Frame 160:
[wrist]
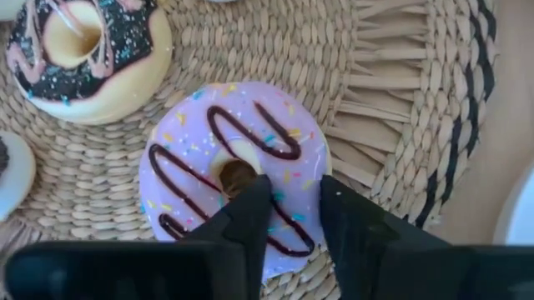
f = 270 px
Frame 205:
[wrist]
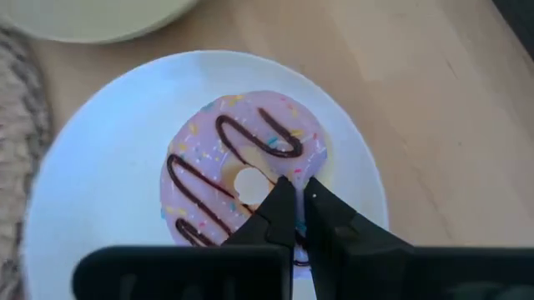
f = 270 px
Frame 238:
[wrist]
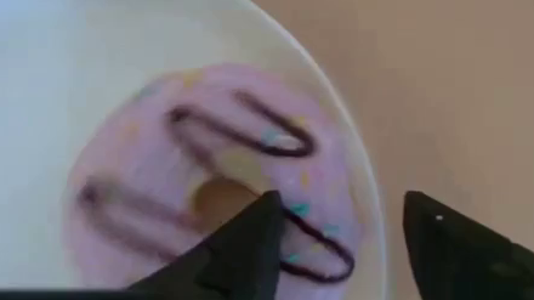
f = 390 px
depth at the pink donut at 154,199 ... 11.8 centimetres
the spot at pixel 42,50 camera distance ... 13.6 centimetres
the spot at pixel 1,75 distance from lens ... 13.5 centimetres
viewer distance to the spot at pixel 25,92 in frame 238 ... 13.6 centimetres
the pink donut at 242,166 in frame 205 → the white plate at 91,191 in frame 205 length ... 10.2 centimetres
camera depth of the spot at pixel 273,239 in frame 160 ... 10.3 centimetres
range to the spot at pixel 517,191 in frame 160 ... 11.7 centimetres
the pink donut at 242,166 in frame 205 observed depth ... 11.0 centimetres
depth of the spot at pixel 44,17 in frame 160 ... 13.1 centimetres
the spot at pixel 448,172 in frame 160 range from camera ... 12.0 centimetres
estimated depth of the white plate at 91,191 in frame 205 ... 15.4 centimetres
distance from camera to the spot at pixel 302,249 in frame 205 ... 9.0 centimetres
